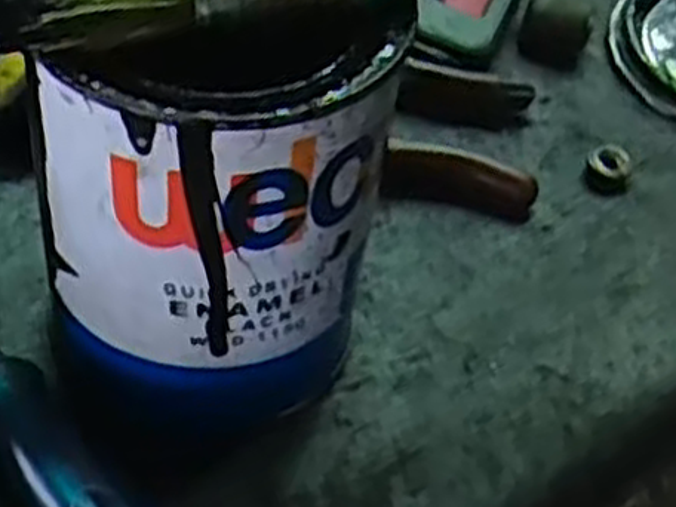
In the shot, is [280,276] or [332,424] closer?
[280,276]

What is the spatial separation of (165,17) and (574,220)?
17.7 cm

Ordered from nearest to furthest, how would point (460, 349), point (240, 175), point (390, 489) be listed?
point (240, 175) → point (390, 489) → point (460, 349)

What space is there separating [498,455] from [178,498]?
0.270ft

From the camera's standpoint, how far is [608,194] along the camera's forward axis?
36.8cm

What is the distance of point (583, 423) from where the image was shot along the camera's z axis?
29.7 cm

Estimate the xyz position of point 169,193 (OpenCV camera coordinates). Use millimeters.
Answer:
(-34, -12, 221)

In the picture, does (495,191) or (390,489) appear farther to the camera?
(495,191)

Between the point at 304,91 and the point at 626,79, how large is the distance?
0.213 metres

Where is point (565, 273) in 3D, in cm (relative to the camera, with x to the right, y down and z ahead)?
(6.8, 0.6, 33.7)

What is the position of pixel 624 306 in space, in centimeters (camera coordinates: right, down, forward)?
(8.2, 1.5, 32.6)

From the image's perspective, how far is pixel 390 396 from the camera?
299mm

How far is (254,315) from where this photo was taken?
0.826ft

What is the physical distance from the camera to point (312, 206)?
233 millimetres

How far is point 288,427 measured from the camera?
290 millimetres

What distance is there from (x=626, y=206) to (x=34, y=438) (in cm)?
20.3

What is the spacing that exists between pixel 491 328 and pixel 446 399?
3.0 cm

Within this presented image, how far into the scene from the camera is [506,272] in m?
0.336

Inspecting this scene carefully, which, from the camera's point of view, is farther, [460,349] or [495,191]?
[495,191]

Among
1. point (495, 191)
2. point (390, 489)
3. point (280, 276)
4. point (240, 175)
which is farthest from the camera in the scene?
point (495, 191)

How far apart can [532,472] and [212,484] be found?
0.266ft

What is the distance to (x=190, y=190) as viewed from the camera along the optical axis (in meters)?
0.220

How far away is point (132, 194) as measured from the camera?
8.83 inches
